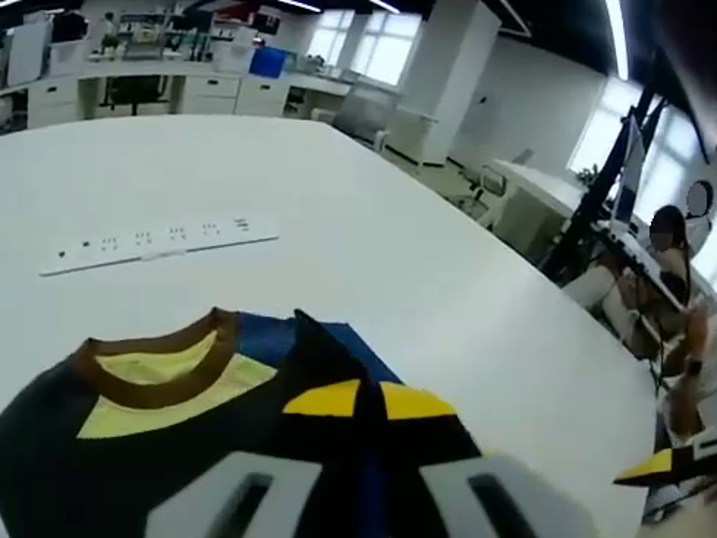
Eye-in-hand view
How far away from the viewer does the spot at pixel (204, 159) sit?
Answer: 48.5 cm
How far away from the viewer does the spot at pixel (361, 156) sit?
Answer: 75.6 cm
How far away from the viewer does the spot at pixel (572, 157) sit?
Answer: 321.2 cm
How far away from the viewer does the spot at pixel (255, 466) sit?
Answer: 6.1 cm
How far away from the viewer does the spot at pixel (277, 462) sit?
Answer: 6.4 cm
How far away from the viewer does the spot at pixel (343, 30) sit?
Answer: 499.2 cm
